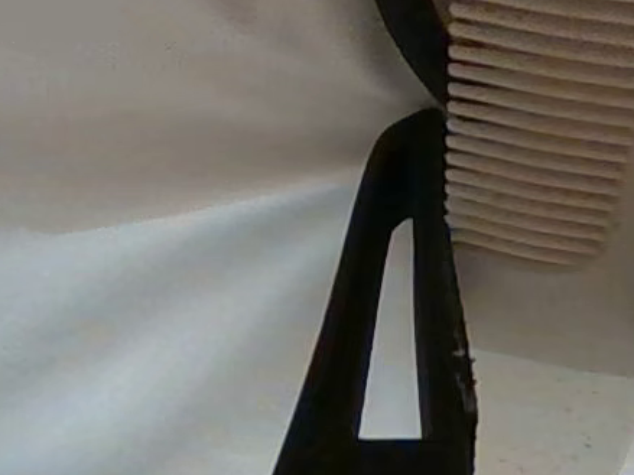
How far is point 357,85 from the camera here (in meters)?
0.108

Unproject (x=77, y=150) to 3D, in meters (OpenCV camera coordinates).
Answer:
(-0.027, -0.010, 0.116)

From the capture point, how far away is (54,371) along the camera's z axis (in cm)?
13.9

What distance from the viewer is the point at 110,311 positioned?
0.131 metres

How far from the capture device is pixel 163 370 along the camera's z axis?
5.38 inches

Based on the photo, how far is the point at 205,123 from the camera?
11.2cm

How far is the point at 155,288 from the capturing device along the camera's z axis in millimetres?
127

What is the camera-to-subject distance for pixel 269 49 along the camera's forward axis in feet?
0.348

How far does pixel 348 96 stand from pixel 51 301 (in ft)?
0.164

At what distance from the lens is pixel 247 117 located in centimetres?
11.1

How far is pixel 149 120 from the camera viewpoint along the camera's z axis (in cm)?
11.3

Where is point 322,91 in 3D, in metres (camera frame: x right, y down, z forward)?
(0.001, -0.017, 0.109)

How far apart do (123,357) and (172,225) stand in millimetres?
25

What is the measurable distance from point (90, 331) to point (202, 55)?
0.149ft

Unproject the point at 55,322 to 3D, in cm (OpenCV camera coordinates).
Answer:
(-3.4, 1.1, 13.3)
